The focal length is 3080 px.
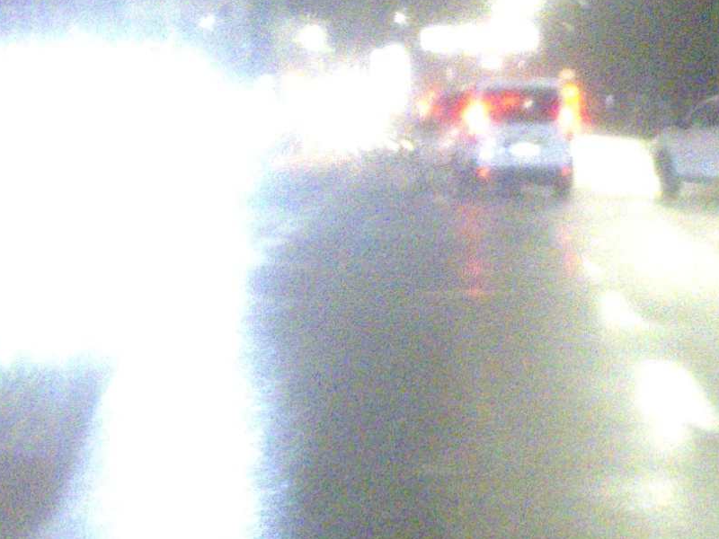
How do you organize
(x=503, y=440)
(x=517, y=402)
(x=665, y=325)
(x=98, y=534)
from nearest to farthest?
(x=98, y=534) → (x=503, y=440) → (x=517, y=402) → (x=665, y=325)

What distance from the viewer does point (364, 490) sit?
480 inches

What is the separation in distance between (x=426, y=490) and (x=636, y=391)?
431cm

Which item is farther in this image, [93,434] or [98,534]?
[93,434]

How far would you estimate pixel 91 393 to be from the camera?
1596 cm

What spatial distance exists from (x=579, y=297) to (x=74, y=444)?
377 inches

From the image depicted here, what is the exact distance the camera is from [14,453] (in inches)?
530

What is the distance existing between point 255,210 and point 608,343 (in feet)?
76.7

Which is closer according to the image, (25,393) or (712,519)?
(712,519)

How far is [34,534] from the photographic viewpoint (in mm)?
11098

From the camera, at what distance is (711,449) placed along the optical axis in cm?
1359

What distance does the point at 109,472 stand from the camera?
13015mm

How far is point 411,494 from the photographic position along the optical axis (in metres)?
12.1

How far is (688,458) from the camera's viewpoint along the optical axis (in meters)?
13.2

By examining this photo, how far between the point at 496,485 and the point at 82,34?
30145 mm

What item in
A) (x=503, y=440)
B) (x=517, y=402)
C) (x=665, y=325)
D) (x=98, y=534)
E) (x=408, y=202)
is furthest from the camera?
(x=408, y=202)

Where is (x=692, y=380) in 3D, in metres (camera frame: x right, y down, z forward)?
(1.83, 0.61, 16.95)

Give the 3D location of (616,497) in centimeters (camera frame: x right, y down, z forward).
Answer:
(100, 88, 1196)

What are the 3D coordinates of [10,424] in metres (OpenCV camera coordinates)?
(-1.53, 0.68, 13.66)

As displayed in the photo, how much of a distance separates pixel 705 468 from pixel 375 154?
2931 cm

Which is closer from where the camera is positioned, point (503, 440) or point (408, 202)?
point (503, 440)

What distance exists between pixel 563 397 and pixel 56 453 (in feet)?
11.2

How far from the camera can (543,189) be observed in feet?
152
